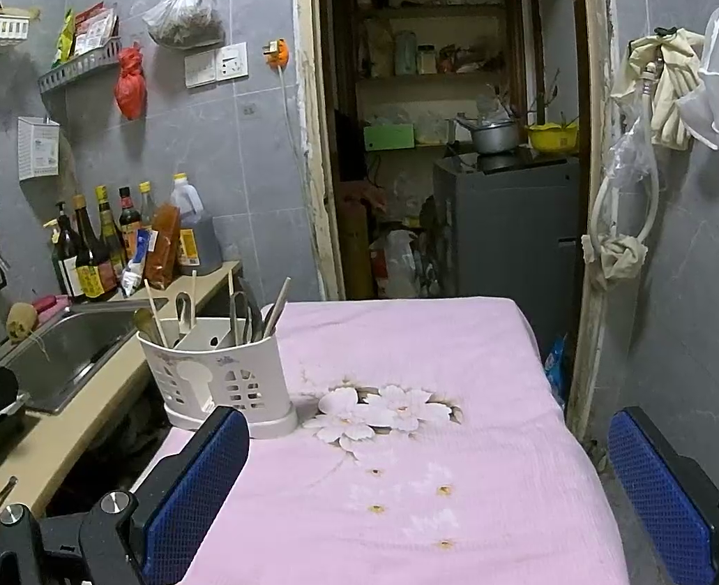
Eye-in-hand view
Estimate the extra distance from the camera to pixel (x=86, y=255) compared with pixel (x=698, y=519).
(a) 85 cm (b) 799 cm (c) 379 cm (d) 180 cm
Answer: a
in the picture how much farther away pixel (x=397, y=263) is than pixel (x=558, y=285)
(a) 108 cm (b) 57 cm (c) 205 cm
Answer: b
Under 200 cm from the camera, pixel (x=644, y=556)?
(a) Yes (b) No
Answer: a
